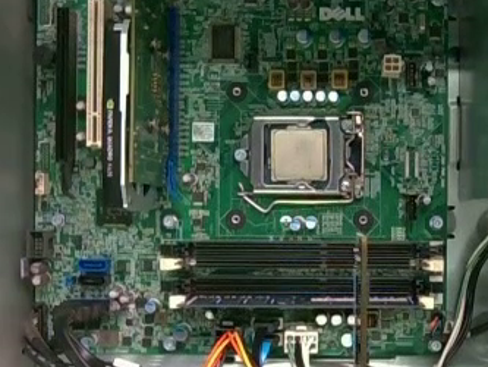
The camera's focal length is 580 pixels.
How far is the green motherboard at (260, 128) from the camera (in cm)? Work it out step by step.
Actual size ≈ 24.3 cm
Opposite edges: (37, 120), (447, 136)
Size in pixels = √((447 − 37)² + (136 − 120)²) = 410 px
Distance = focal length × actual size / size in pixels = 580 × 24.3 / 410 = 34.4 cm
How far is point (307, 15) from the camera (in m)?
0.34
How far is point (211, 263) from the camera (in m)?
0.34
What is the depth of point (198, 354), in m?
0.34
